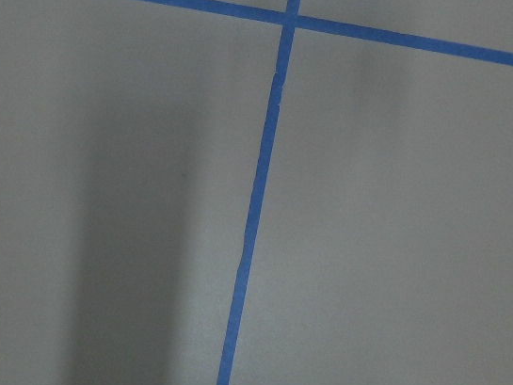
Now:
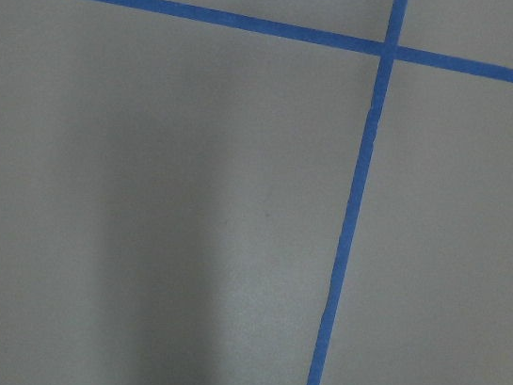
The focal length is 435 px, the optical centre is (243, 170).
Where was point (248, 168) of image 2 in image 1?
[162, 132]
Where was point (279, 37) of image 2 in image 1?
[187, 9]
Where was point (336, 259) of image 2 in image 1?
[249, 218]
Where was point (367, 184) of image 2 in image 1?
[275, 146]
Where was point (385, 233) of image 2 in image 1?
[294, 192]
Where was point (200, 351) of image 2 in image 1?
[123, 311]
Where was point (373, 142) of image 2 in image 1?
[278, 106]
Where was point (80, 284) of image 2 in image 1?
[6, 249]
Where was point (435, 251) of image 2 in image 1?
[341, 208]
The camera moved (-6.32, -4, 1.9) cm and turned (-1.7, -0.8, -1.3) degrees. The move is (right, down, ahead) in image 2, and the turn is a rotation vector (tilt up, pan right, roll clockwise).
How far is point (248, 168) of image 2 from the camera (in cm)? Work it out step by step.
Same point in image 1: (162, 132)
Lens distortion: small
With the camera's turn undone = (162, 132) rotated by (1.7, 0.8, 1.3) degrees = (169, 117)
Shift in x = 169 − 248 = -79 px
Pixels from centre = 169 − 243 = -74 px
Depth = (focal length × move right − pixels from centre × move ahead) / shift = (435 × (-6.32) − (-74) × 1.9) / (-79) = (-2749.2 − (-140.6)) / (-79) = -2608.6 / (-79) = 33.0 cm
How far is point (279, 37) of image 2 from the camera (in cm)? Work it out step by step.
Same point in image 1: (187, 9)
Lens distortion: small
With the camera's turn undone = (187, 9) rotated by (1.7, 0.8, 1.3) degrees = (196, -7)
Shift in x = 196 − 279 = -83 px
Pixels from centre = 196 − 243 = -47 px
Depth = (focal length × move right − pixels from centre × move ahead) / shift = (435 × (-6.32) − (-47) × 1.9) / (-83) = (-2749.2 − (-89.3)) / (-83) = -2659.9 / (-83) = 32.0 cm
